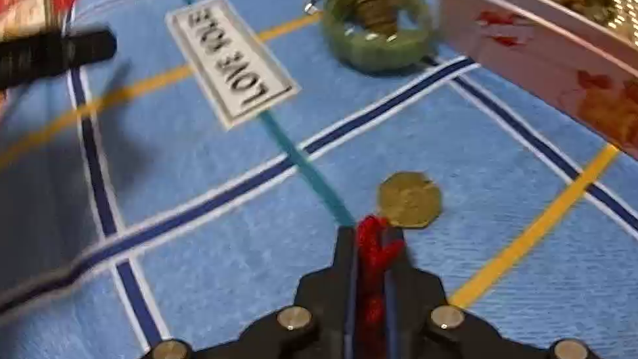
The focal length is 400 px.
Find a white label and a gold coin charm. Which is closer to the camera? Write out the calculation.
White label: at (238, 73), depth ≈ 18.0 cm
Gold coin charm: at (410, 200), depth ≈ 13.5 cm
Depths: 13.5 < 18.0
Closer to the camera: gold coin charm
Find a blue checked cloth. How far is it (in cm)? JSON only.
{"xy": [147, 221], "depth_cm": 12.7}
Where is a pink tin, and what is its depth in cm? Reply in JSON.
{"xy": [611, 85], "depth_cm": 13.4}
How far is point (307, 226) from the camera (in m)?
0.13
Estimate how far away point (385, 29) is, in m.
0.18
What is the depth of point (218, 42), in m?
0.19
